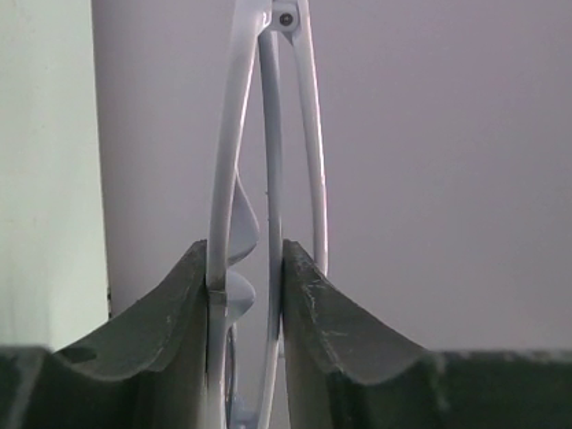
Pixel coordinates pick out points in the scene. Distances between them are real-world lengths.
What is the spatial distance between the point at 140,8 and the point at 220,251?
2.726 feet

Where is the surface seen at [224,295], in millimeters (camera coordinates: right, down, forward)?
(-14, 18, 124)

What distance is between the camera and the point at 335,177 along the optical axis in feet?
2.66

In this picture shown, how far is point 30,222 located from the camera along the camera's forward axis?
2.041 ft

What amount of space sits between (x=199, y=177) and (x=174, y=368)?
78.0 centimetres

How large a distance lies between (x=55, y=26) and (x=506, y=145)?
0.64 meters

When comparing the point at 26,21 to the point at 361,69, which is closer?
the point at 26,21

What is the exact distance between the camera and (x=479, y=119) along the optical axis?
0.77 metres

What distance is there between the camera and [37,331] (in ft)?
2.07

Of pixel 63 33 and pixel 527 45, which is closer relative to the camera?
pixel 63 33

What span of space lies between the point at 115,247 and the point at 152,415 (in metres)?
0.85

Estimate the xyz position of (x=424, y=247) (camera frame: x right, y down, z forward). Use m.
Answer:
(0.200, 0.047, 0.797)

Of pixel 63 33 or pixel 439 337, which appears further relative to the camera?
pixel 439 337

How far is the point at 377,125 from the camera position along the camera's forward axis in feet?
2.62

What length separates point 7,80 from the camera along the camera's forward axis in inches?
23.00

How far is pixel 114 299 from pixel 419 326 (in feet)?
1.58

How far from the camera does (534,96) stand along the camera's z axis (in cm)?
76.1

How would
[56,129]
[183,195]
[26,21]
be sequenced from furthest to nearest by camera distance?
[183,195] > [56,129] > [26,21]

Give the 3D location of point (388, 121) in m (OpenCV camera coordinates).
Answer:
(0.151, -0.138, 0.794)

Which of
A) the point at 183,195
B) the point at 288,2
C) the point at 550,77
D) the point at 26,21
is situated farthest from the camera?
the point at 183,195

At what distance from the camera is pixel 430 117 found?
0.79m

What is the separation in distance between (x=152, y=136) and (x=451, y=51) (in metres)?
0.47

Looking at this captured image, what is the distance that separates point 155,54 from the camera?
2.768 ft
